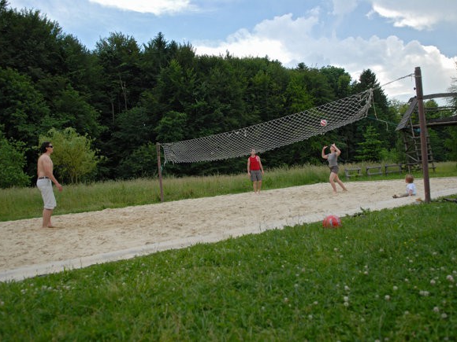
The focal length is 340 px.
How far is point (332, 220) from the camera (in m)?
5.004
